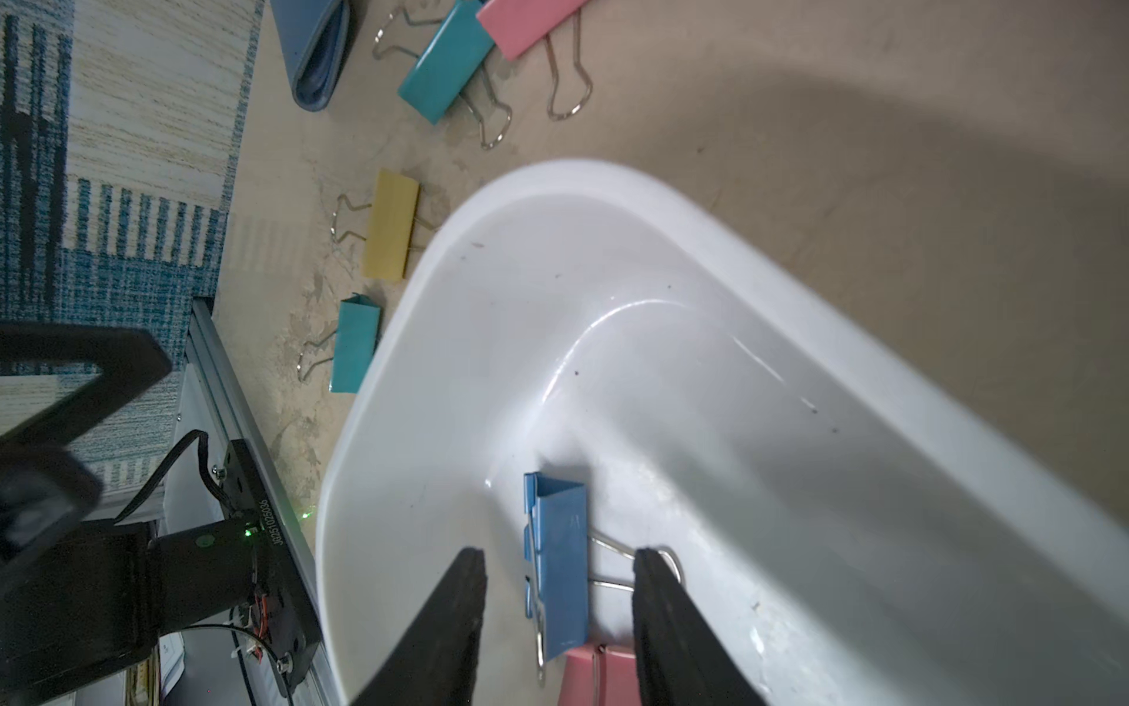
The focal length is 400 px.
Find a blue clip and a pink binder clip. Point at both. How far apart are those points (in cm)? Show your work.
Blue clip: at (554, 533), depth ≈ 13.3 cm
Pink binder clip: at (601, 680), depth ≈ 12.8 cm
Gap across the image ≈ 4.5 cm
Depth gap = 13.3 - 12.8 = 0.5 cm
Total distance = sqrt(gap across the image^2 + depth gap^2) = sqrt(4.5^2 + 0.5^2) = 4.5 cm
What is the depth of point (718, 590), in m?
0.118
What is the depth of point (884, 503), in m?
0.096
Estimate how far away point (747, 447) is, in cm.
11.3
